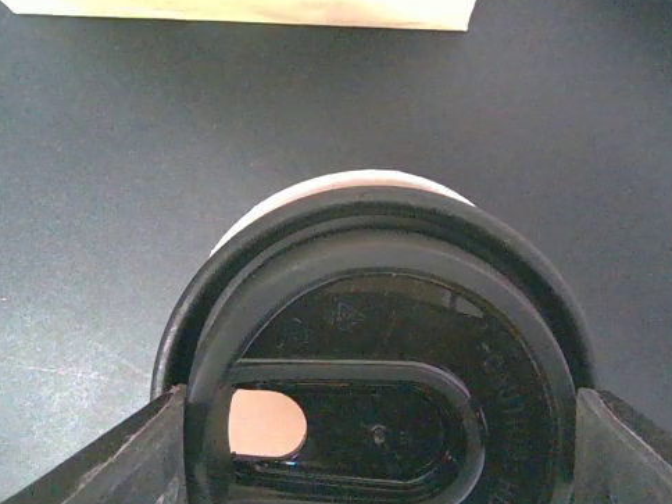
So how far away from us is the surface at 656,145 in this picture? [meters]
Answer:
Around 0.242m.
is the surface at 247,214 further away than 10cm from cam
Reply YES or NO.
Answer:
YES.
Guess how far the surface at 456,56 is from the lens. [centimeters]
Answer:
Around 24.7cm.
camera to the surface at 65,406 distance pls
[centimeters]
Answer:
Around 24.0cm.
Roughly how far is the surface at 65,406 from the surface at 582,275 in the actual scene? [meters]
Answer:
Around 0.232m.
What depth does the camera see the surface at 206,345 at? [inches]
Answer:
Around 3.7in.
